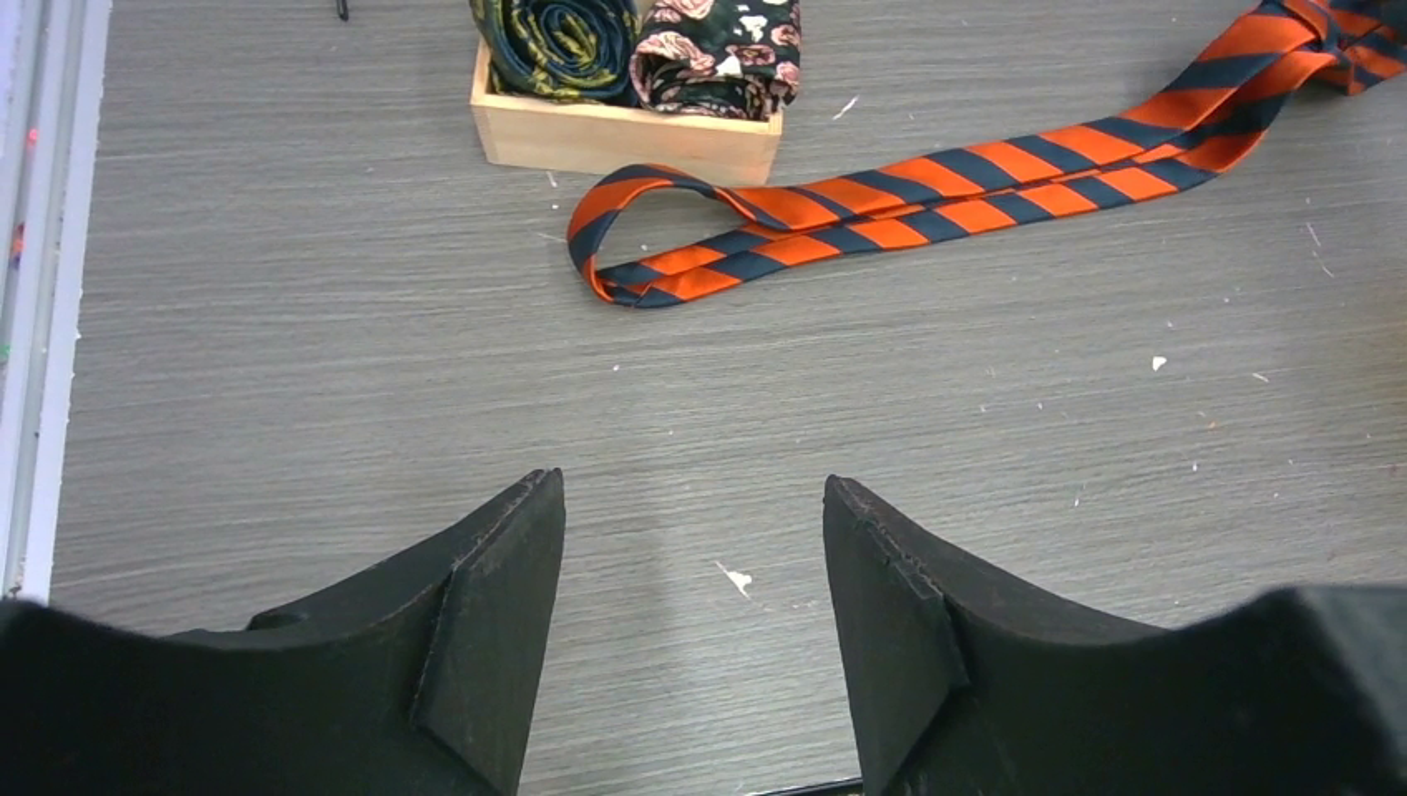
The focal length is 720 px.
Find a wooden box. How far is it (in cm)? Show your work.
Location: (550, 136)
Edges: (470, 99), (769, 169)
Apparent span = sqrt((769 - 470)**2 + (169 - 99)**2) = 307 px
Real span ~ 16.1 cm
Depth = focal length * real span / apparent span = 720 * 16.1 / 307 = 37.8 cm
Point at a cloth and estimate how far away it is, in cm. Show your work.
Location: (715, 62)
Edges: (631, 60), (798, 60)
Apparent span = 798 - 631 = 167 px
Real span ~ 8.1 cm
Depth = focal length * real span / apparent span = 720 * 8.1 / 167 = 34.9 cm
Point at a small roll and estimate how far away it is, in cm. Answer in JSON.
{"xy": [559, 42], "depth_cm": 35.3}
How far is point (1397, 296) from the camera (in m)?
0.45
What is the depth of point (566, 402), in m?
0.38
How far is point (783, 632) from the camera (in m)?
0.36
